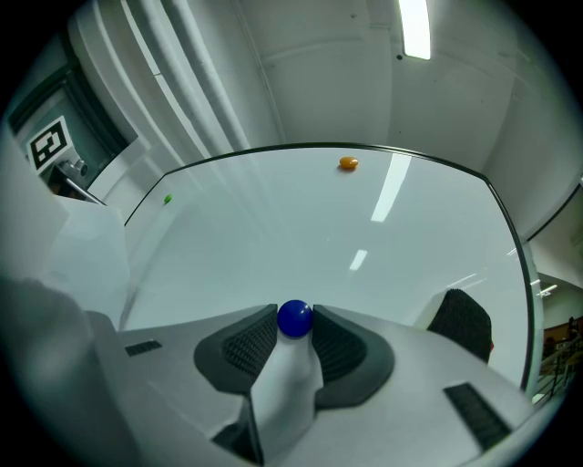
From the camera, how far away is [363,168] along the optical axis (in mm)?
189

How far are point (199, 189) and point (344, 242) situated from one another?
0.332 meters

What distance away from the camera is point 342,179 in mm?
184

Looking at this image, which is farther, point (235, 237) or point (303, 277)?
point (235, 237)

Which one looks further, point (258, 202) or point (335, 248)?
point (258, 202)

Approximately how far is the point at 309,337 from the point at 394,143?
2.159 metres

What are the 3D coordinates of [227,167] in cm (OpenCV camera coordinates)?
(-16.3, -16.6, 29.8)

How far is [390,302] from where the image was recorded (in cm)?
9.5

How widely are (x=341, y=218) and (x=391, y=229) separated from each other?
56 mm

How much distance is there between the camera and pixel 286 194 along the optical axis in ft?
0.625

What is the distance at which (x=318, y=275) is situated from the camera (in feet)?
0.402

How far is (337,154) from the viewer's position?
8.74 inches

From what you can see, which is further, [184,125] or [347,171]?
[184,125]

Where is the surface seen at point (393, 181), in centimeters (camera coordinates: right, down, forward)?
(14.1, -7.5, 16.2)

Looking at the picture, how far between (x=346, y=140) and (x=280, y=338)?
1978 mm

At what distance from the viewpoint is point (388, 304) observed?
0.095m

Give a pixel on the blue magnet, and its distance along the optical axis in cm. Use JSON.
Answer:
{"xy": [293, 318], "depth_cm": 10.0}

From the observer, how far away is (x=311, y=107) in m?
1.202

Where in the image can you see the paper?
[86,251]
